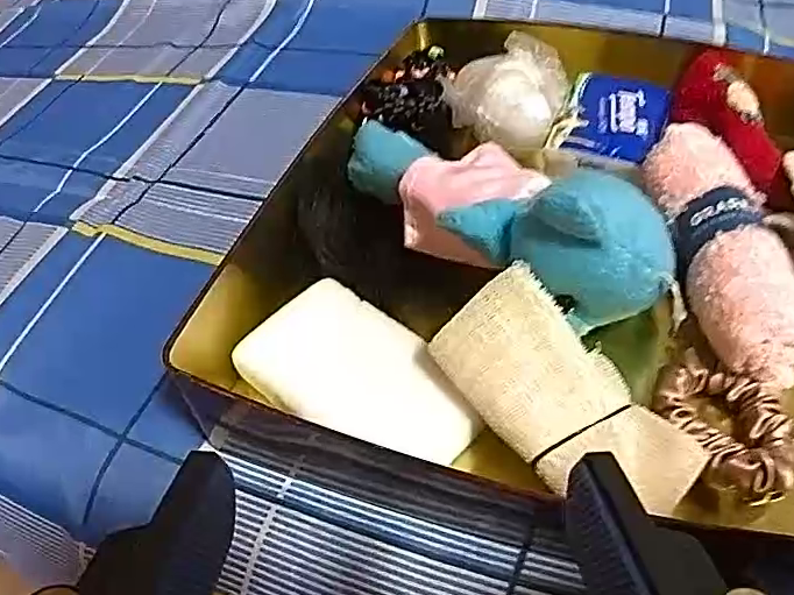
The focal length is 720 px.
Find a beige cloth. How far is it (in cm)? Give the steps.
Pixel: (532, 370)
Edge pixels: (520, 457), (613, 365)
Size in the image = √((613 - 520)² + (457 - 365)²) = 131 px
Real size ≈ 4.7 cm
Distance from the camera = focal length · real size / size in the image = 720 · 4.7 / 131 = 25.8 cm
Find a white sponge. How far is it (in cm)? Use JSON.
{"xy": [352, 370], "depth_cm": 27.6}
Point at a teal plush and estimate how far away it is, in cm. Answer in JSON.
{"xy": [590, 248], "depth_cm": 24.8}
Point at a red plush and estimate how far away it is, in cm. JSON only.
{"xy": [736, 114], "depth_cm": 32.4}
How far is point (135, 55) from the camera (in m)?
0.548
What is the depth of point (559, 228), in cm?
24.9
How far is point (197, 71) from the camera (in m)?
0.508
